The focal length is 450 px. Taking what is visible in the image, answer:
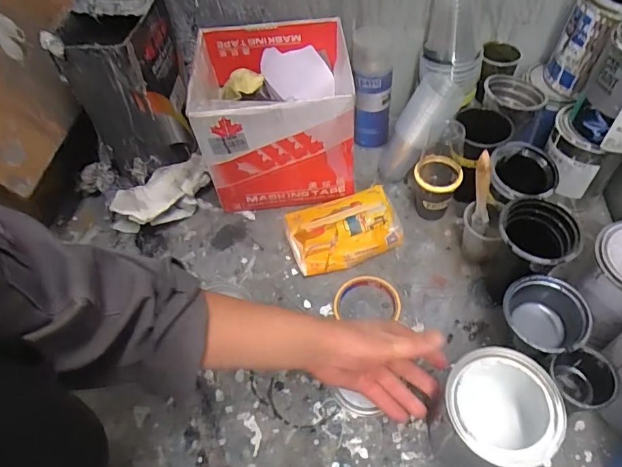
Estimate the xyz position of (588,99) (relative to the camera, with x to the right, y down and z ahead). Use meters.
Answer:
(0.366, -0.176, 0.571)

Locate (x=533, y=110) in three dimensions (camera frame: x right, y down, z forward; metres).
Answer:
(0.325, -0.178, 0.635)

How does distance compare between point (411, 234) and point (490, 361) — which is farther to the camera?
point (411, 234)

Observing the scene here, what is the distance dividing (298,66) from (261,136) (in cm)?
21.5

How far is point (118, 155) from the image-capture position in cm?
75.4

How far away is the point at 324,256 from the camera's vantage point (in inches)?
26.28

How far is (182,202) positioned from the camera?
0.738 m

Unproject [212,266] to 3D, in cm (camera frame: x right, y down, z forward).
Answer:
(-14.8, 5.1, 70.2)

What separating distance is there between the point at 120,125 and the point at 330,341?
481 mm

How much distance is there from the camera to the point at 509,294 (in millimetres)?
521

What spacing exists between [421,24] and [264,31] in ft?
0.806

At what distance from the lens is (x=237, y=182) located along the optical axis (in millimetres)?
695

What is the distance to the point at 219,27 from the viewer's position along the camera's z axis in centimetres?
71.6

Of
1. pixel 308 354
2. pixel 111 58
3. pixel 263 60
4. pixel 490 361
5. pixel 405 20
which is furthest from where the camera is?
pixel 263 60

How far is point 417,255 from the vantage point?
674mm

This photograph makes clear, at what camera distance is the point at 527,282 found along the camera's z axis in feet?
1.699

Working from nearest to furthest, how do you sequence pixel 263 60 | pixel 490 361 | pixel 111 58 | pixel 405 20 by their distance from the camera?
1. pixel 490 361
2. pixel 111 58
3. pixel 405 20
4. pixel 263 60

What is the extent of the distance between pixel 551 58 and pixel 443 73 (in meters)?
0.173

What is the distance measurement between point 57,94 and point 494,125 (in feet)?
2.064

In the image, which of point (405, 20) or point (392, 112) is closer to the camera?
point (405, 20)

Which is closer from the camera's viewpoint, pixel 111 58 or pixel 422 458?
pixel 422 458

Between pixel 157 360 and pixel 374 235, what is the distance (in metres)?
0.366

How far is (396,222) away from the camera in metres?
0.667
